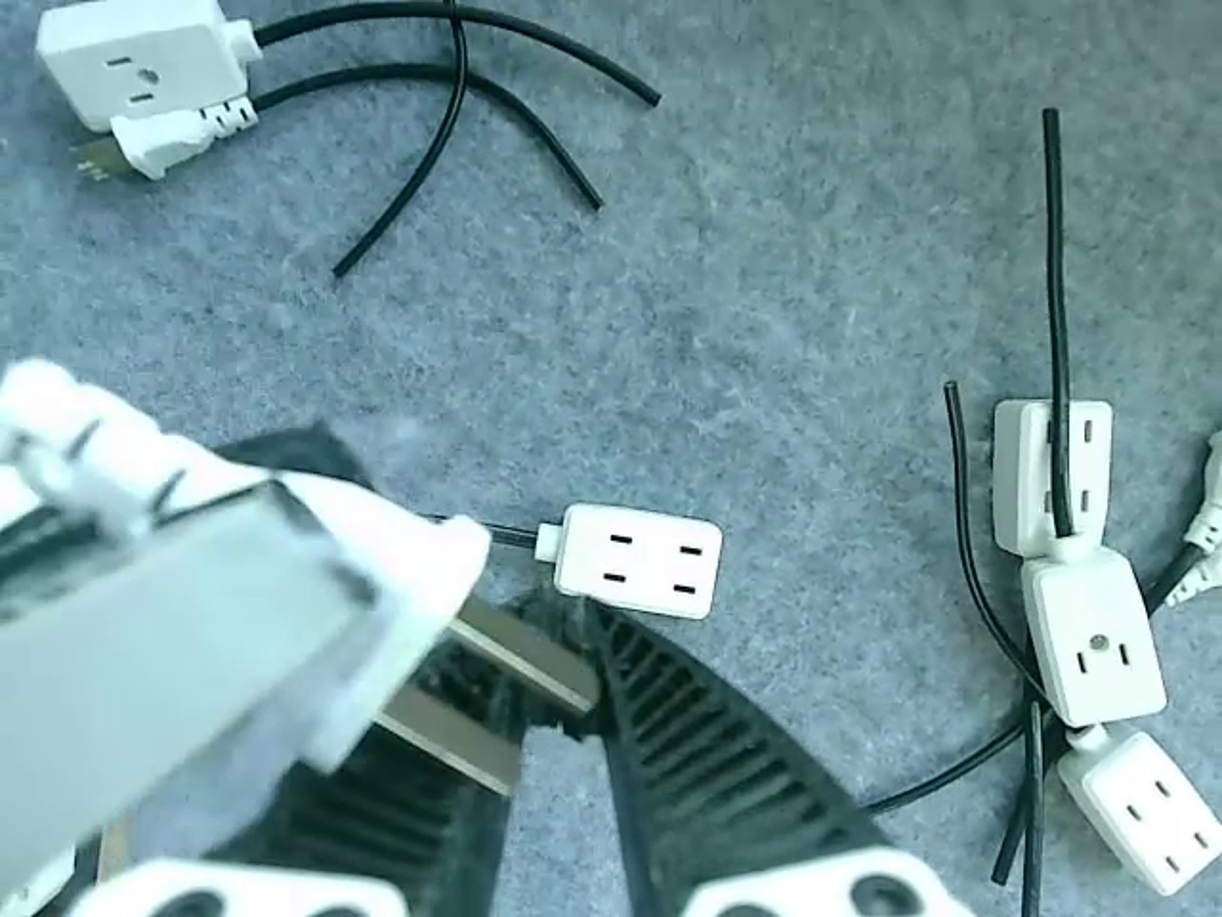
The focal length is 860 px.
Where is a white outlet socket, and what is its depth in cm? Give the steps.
Pixel: (631, 560)
Edges: (534, 543), (717, 573)
Apparent size = √((717 - 534)² + (573 - 543)²) = 185 px
True size ≈ 5.8 cm
Distance from the camera = focal length × true size / apparent size = 860 × 5.8 / 185 = 27.0 cm
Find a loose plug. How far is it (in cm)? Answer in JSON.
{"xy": [167, 128], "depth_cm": 25.8}
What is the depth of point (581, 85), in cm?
27.8
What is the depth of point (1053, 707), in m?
0.279
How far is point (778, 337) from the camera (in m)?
0.284
